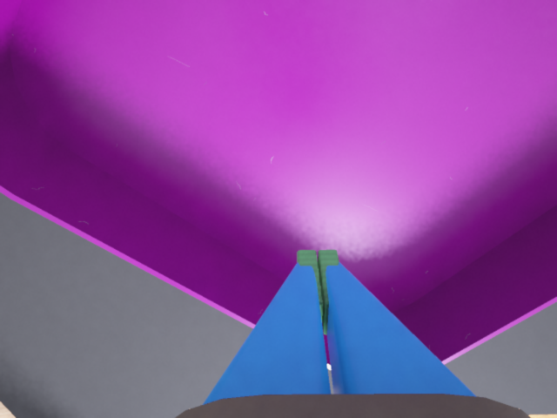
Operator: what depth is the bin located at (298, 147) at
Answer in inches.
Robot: 7.6 in
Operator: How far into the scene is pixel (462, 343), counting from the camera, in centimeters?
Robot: 20.5 cm
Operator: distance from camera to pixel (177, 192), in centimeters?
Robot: 21.0 cm
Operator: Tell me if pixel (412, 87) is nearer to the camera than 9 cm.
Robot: No
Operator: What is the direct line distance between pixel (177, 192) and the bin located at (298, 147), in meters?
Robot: 0.077 m
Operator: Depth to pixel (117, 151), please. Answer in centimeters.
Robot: 19.7 cm
